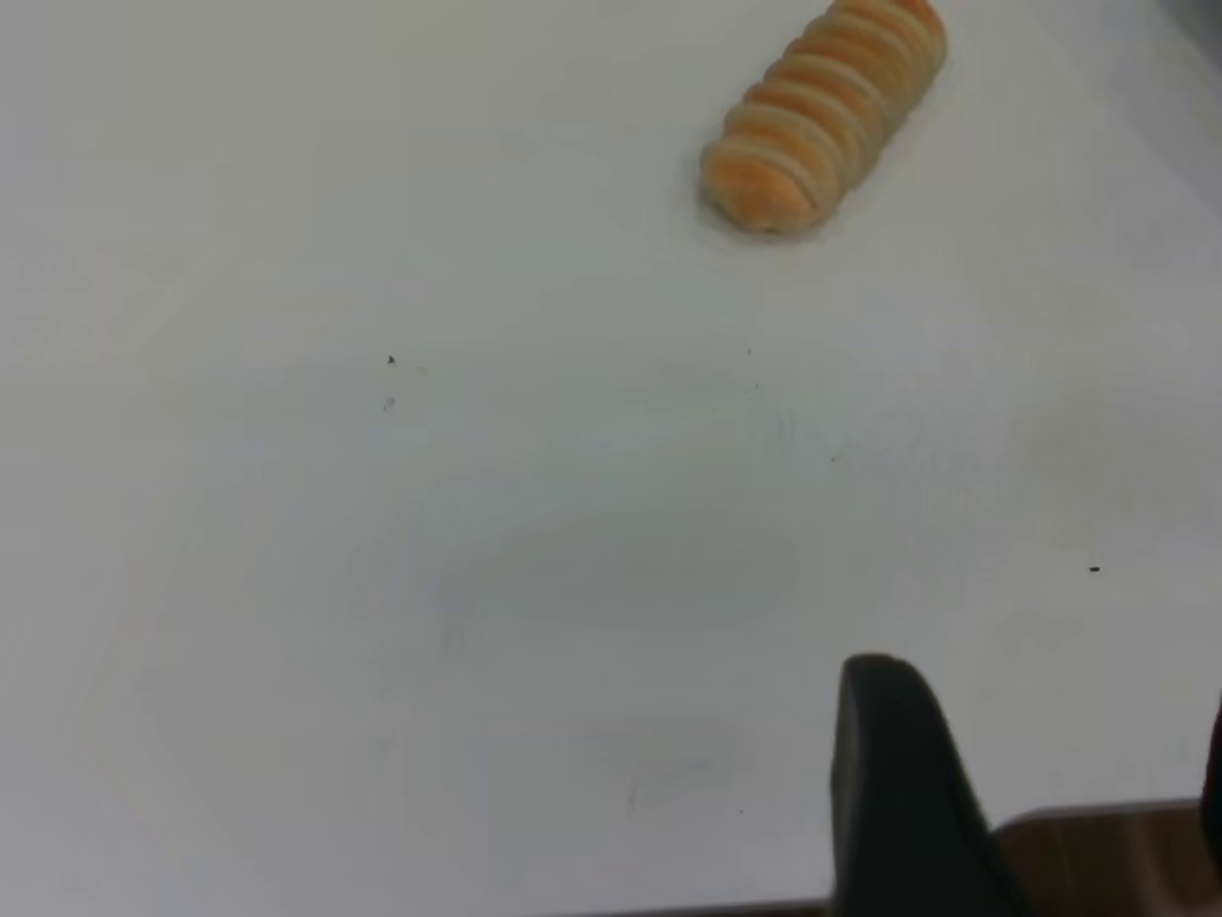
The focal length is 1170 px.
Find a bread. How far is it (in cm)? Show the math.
Position in the image: (808, 128)
Endpoints: (776, 63), (877, 154)
Apparent size = sqrt((877 - 776)^2 + (154 - 63)^2) = 136 px
Real size ≈ 6.1 cm
Depth = focal length * real size / apparent size = 1170 * 6.1 / 136 = 52.5 cm
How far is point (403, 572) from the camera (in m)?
0.465
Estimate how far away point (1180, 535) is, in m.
0.464
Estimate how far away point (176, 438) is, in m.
0.494
